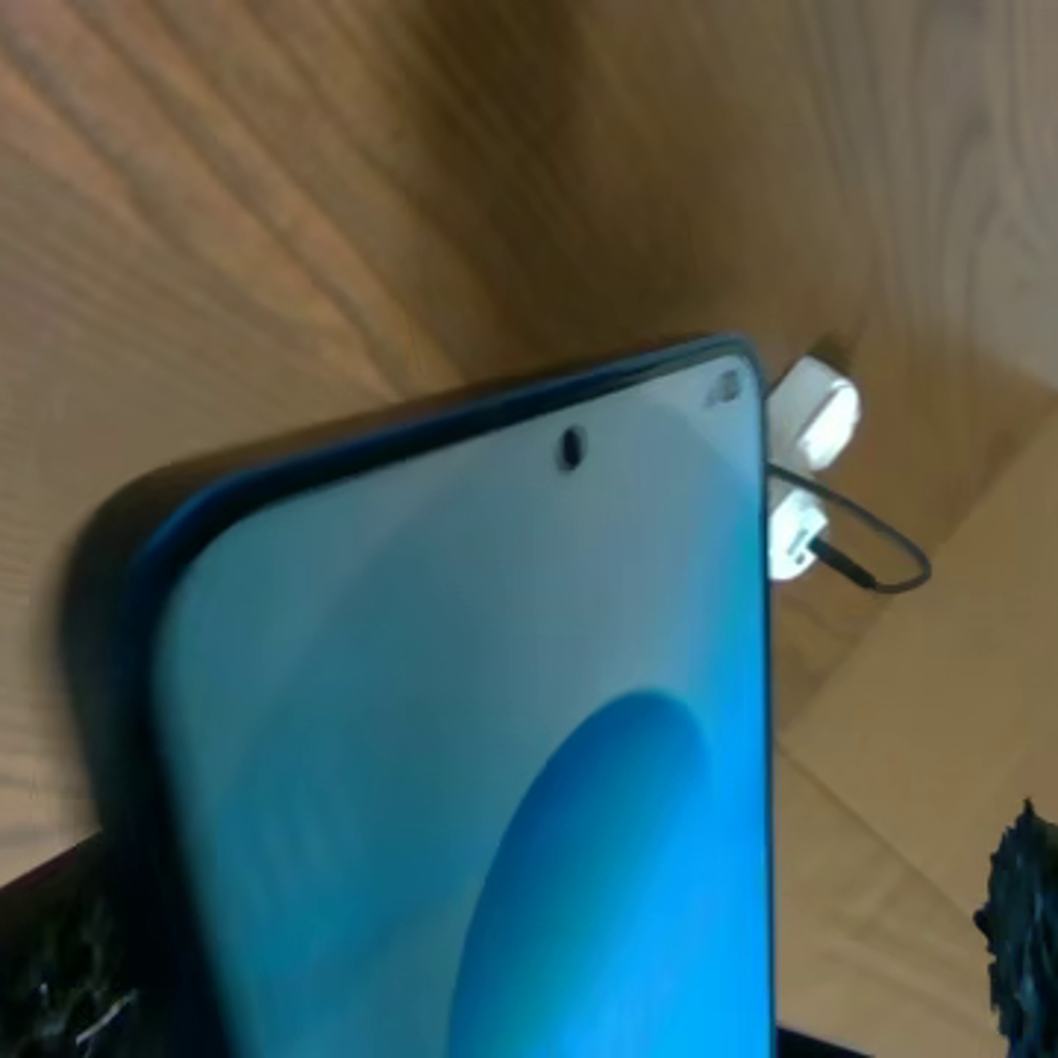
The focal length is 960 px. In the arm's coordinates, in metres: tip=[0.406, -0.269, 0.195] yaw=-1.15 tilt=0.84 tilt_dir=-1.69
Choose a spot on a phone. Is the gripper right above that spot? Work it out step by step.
Phone: at (412, 633)
Spot straight below the gripper: (591, 867)
Gap right in the image ~ -0.009 m
Gap up in the image ~ 0.040 m
Image right, in the arm's axes = (cos(yaw), sin(yaw)) = (cos(-1.15), sin(-1.15)) = (0.408, -0.913)
Image up, in the arm's axes = (-sin(yaw), cos(yaw)) = (0.913, 0.408)
Move = gap right * image right + gap up * image up = -0.009 * (0.408, -0.913) + 0.040 * (0.913, 0.408) = (0.033, 0.025) m
Target = tip + move = (0.406, -0.269) + (0.033, 0.025) = (0.439, -0.244) m
Distance to move = sqrt(0.033**2 + 0.025**2) = 0.041 m
Lined up (within 0.02 m)? 0.041 >= 0.02, so no
